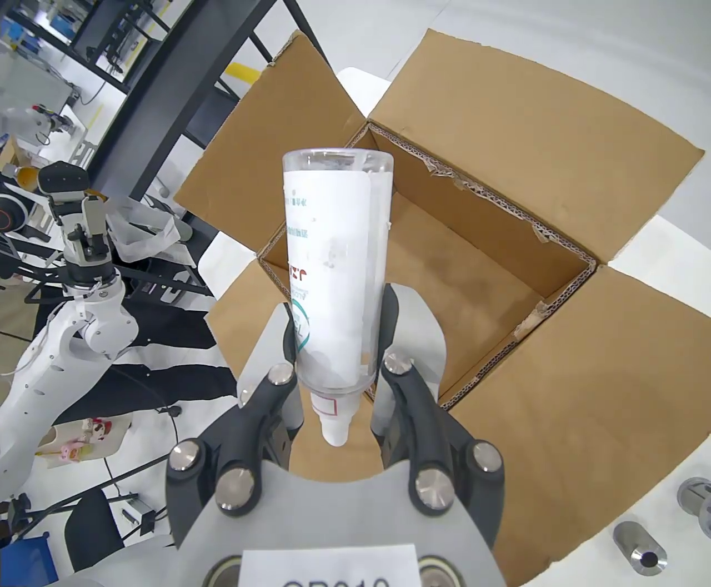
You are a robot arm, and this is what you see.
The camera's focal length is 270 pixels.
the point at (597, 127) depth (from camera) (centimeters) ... 23.0
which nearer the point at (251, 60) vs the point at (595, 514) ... point at (595, 514)
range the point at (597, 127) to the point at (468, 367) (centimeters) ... 31.0
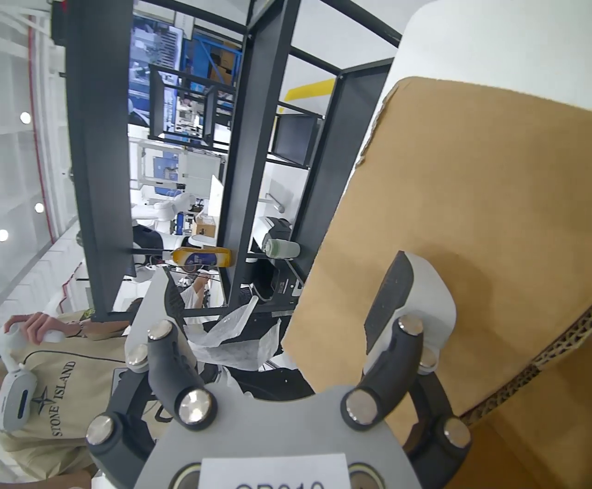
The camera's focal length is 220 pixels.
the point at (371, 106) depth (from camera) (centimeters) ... 67.7
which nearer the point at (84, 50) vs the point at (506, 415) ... point at (506, 415)
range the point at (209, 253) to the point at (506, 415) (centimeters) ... 70.9
